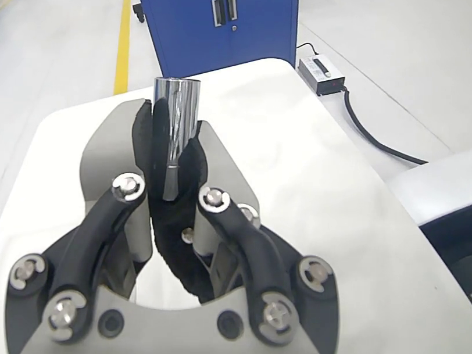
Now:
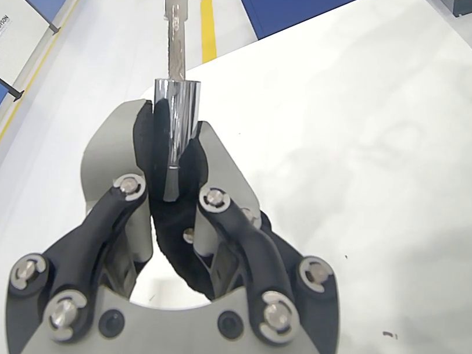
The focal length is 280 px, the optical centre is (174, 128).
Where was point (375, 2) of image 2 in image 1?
[260, 65]
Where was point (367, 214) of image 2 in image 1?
hidden
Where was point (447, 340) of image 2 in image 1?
hidden
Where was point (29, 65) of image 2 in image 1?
out of view
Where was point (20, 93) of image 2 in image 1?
out of view
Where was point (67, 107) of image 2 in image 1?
out of view
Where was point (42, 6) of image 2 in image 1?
out of view
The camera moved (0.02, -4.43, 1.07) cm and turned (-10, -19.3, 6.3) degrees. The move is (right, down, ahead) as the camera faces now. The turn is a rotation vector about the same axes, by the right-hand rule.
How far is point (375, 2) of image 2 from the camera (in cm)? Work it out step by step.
In image 1: (260, 65)
Lens distortion: too large to triangulate
Estimated depth ~ 48.9 cm
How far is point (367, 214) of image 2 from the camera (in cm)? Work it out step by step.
In image 1: hidden, so can't triangulate
Estimated depth ~ 31.6 cm
